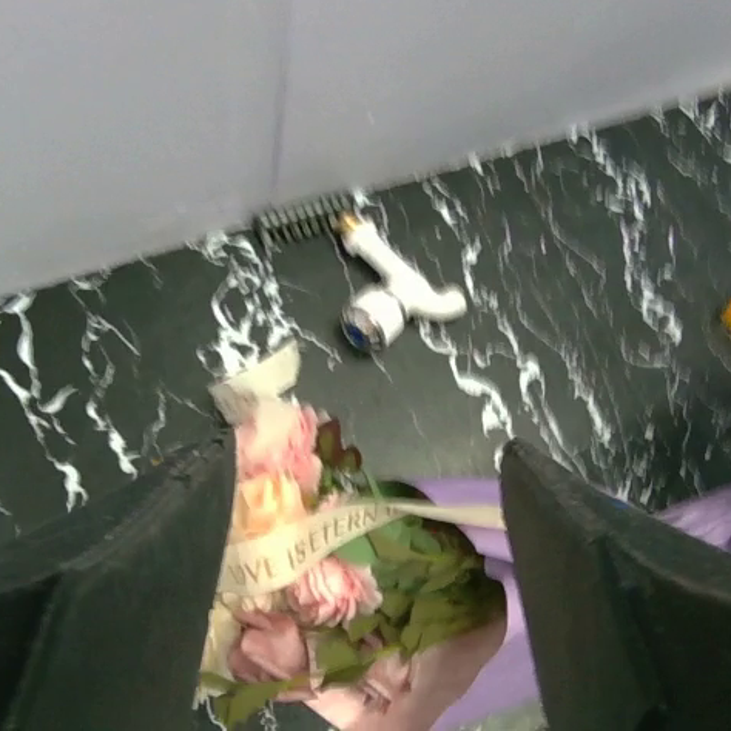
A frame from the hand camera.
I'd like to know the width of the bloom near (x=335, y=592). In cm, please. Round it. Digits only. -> 4
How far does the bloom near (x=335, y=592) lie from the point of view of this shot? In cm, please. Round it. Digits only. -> 34
